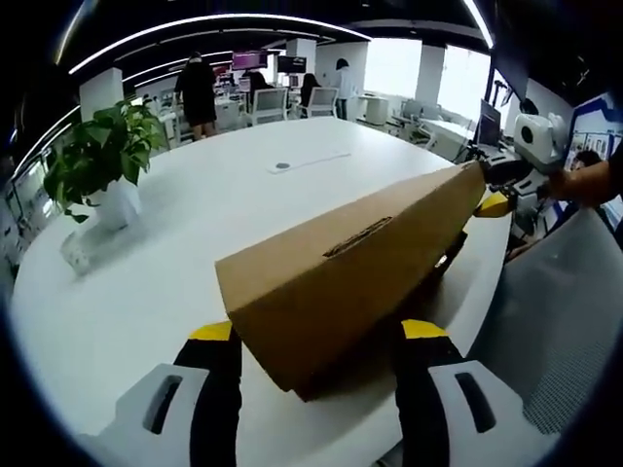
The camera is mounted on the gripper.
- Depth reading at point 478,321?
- 0.231 m
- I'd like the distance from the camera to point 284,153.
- 0.653 m
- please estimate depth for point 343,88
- 3.000 m
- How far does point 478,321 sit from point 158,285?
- 0.521 m
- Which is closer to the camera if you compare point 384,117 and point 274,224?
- point 274,224
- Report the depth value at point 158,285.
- 0.254 m
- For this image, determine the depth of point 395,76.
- 3.904 m
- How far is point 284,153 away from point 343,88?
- 3.331 m
